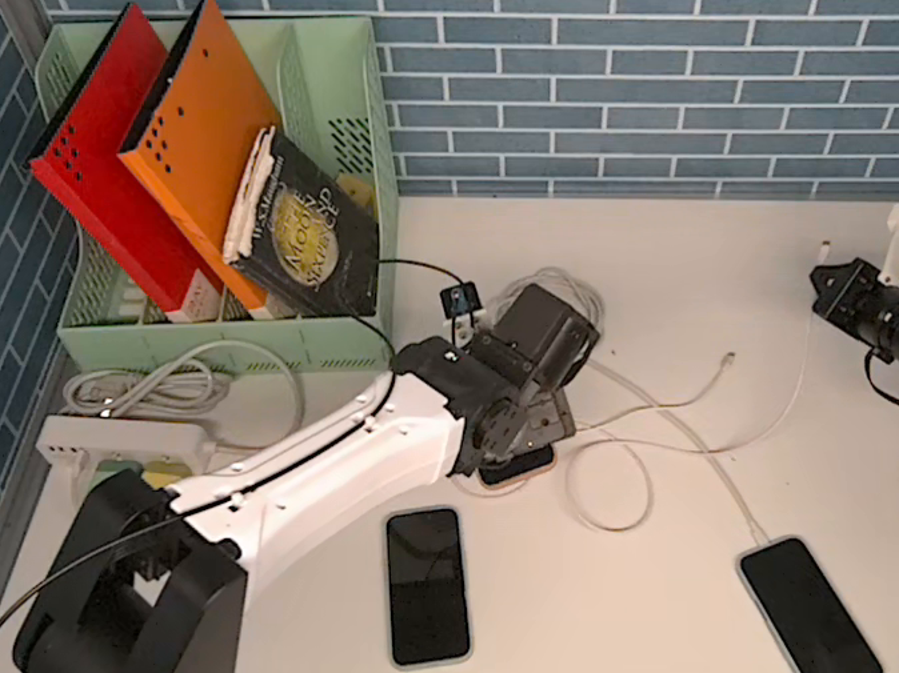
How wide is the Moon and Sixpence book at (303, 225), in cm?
18.9
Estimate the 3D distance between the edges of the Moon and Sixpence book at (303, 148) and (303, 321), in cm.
17.8
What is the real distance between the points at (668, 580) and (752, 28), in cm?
59.2
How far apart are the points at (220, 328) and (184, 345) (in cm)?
4.2
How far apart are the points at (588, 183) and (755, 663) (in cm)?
61.9
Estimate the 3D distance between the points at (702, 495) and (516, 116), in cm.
48.9
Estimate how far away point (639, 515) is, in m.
0.962
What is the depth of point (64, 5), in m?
1.054
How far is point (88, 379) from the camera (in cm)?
102.8
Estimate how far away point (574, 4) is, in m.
1.048
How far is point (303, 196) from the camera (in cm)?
100.3
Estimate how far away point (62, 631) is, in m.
0.481
